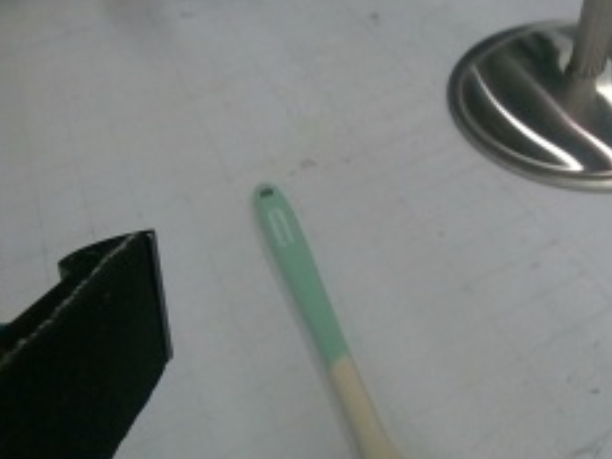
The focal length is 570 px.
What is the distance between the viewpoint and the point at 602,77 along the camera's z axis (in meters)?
0.299

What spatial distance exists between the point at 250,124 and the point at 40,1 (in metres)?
0.246

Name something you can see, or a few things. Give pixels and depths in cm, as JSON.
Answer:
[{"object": "mint grip", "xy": [300, 268], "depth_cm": 25.9}]

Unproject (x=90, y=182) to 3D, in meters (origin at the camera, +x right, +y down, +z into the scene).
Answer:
(-0.114, -0.025, 0.322)

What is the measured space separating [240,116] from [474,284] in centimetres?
17.3

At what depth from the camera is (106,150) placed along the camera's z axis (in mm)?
337

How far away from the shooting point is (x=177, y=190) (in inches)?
12.12

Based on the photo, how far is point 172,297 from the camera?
26.4 centimetres

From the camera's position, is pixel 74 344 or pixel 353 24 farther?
pixel 353 24

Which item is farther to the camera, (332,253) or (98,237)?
(98,237)

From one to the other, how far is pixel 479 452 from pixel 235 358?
103 mm

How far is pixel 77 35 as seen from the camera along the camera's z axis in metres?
0.424

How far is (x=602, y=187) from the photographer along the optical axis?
0.854 feet

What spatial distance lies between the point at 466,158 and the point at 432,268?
0.072 meters

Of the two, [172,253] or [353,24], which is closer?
[172,253]

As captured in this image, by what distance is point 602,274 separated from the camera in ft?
0.764

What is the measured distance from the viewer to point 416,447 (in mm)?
203

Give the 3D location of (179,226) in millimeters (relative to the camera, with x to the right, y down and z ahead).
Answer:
(-61, -1, 290)
